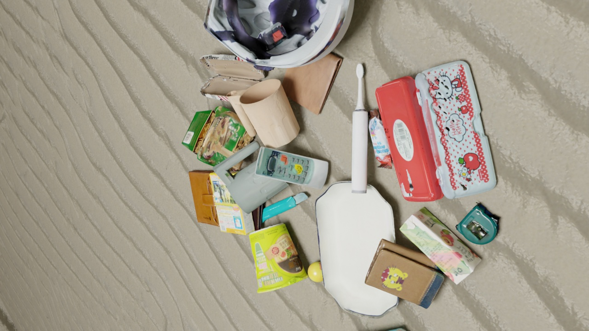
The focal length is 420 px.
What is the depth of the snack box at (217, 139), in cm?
89.1
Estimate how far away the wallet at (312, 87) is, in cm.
78.3
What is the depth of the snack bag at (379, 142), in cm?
71.6
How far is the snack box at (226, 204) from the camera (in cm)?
93.7
